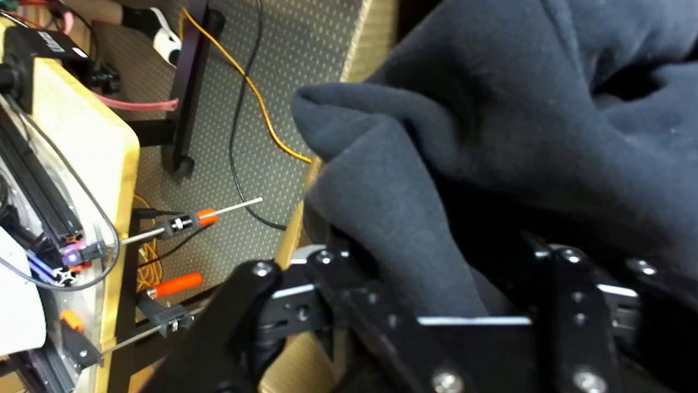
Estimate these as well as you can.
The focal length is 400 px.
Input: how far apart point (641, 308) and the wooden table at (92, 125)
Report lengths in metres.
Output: Around 0.503 metres.
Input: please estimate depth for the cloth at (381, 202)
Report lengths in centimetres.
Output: That's 11.9 centimetres.
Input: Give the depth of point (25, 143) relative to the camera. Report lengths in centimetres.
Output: That's 48.7 centimetres.
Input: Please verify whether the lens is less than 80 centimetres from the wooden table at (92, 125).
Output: yes
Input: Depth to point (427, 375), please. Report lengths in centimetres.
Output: Approximately 7.0 centimetres.
